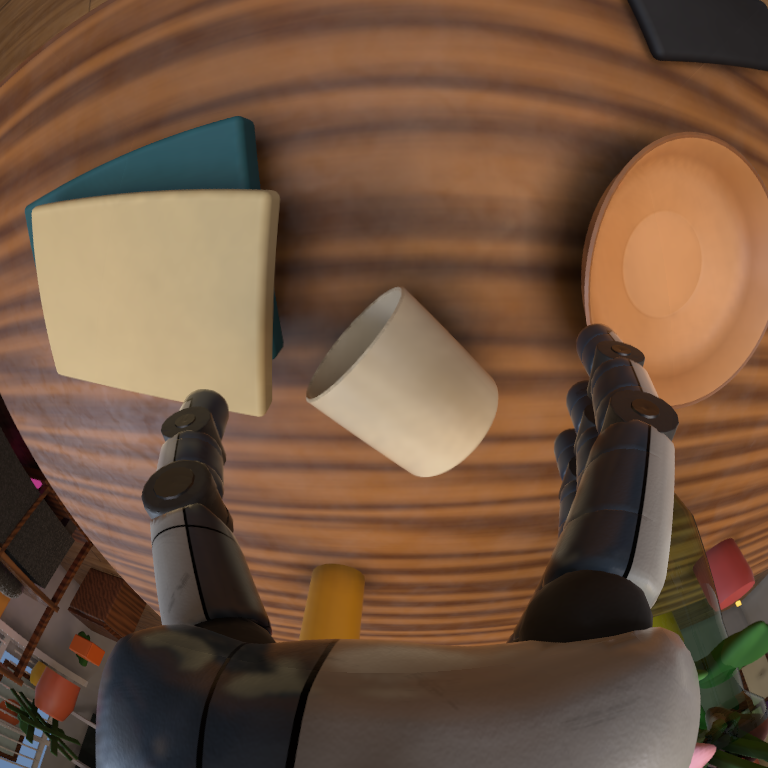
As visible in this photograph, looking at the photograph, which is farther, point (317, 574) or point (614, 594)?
point (317, 574)

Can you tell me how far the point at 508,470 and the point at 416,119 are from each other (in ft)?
0.98

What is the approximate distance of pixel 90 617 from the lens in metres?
1.38

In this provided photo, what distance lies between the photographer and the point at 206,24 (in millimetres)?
148

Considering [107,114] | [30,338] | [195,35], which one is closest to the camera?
[195,35]

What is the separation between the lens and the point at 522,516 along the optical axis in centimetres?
36.0

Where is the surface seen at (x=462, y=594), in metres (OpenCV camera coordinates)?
(0.109, 0.294, 0.448)

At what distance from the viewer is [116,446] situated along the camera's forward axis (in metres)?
0.34

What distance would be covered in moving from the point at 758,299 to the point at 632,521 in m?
0.32

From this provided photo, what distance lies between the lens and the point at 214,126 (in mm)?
161

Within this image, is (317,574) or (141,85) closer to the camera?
(141,85)

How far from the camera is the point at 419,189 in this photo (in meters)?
0.21

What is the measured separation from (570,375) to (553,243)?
0.358 feet

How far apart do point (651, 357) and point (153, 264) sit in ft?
1.18

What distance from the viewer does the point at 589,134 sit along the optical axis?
0.598ft

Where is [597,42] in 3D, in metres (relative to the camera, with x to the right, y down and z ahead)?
(0.147, -0.236, 0.144)

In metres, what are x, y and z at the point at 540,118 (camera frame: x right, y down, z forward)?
(0.102, -0.173, 0.182)

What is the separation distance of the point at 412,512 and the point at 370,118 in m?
0.34

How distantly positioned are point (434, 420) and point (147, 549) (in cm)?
53.2

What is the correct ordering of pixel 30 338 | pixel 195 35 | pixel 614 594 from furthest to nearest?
1. pixel 30 338
2. pixel 195 35
3. pixel 614 594

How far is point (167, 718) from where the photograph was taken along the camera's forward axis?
0.02 meters

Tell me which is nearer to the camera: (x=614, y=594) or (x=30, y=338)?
(x=614, y=594)

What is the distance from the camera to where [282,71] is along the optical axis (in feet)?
0.57
